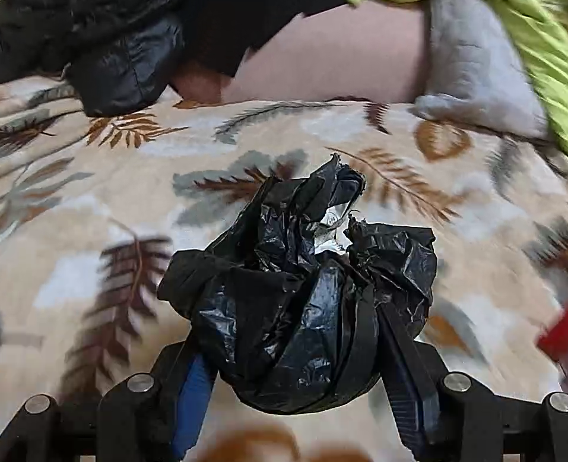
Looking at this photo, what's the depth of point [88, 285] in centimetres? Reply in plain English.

Looks like 24.6 centimetres.

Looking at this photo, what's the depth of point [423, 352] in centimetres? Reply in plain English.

Looks like 9.1 centimetres.

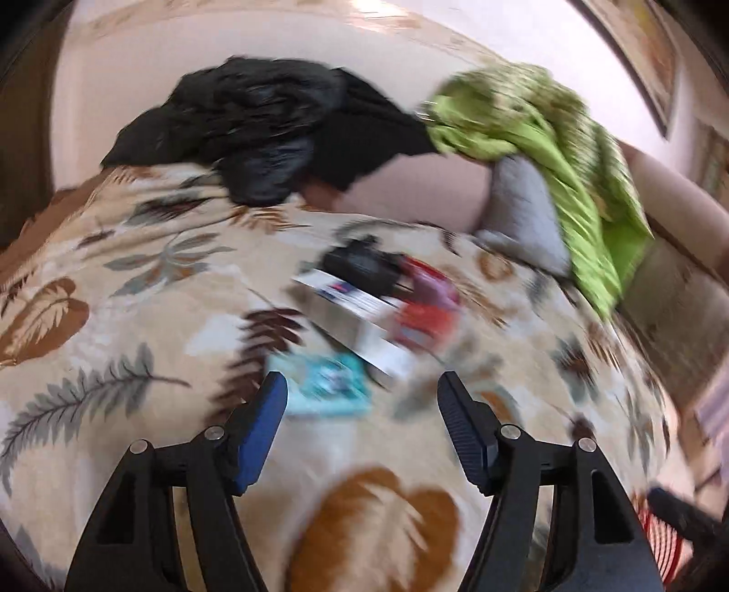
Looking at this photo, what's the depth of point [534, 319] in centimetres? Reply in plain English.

Looks like 39.7 centimetres.

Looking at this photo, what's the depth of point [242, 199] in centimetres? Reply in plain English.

Looks like 42.8 centimetres.

